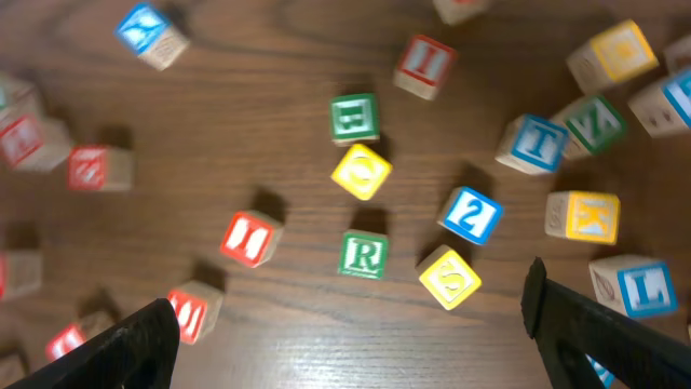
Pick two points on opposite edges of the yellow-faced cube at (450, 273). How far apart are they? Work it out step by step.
Real size ~ 3.1 cm
Edge pixels: (430, 292), (465, 261)
Size in pixels = sqrt((465 - 430)**2 + (292 - 261)**2) = 47 px
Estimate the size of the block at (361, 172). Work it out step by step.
Real size ~ 3.1 cm
Edge pixels: (348, 190), (375, 153)
Size in pixels = sqrt((375 - 348)**2 + (190 - 153)**2) = 46 px
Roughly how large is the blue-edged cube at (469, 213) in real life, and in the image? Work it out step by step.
Real size ~ 3.4 cm
Edge pixels: (448, 202), (494, 228)
Size in pixels = sqrt((494 - 448)**2 + (228 - 202)**2) = 53 px
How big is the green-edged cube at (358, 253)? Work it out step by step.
Real size ~ 3.0 cm
Edge pixels: (341, 251), (386, 258)
Size in pixels = sqrt((386 - 341)**2 + (258 - 251)**2) = 46 px
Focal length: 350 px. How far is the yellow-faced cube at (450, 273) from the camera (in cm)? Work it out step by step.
Distance from the camera = focal length * real size / size in pixels = 350 * 3.1 / 47 = 23.1 cm
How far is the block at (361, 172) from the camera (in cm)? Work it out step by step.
Distance from the camera = focal length * real size / size in pixels = 350 * 3.1 / 46 = 23.6 cm
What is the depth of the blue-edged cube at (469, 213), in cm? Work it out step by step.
Distance from the camera = focal length * real size / size in pixels = 350 * 3.4 / 53 = 22.5 cm
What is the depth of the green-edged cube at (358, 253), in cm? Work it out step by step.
Distance from the camera = focal length * real size / size in pixels = 350 * 3.0 / 46 = 22.8 cm
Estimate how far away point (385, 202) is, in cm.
26.7
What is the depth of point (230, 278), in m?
0.277
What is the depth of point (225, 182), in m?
0.280
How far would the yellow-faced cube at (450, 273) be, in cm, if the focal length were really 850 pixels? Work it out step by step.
Distance from the camera = focal length * real size / size in pixels = 850 * 3.1 / 47 = 56.1 cm
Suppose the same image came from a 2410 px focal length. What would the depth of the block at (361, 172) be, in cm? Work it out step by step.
Distance from the camera = focal length * real size / size in pixels = 2410 * 3.1 / 46 = 162.4 cm
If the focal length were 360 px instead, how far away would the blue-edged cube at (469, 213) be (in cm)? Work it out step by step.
Distance from the camera = focal length * real size / size in pixels = 360 * 3.4 / 53 = 23.1 cm
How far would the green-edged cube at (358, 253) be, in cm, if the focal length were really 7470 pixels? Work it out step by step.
Distance from the camera = focal length * real size / size in pixels = 7470 * 3.0 / 46 = 487.2 cm
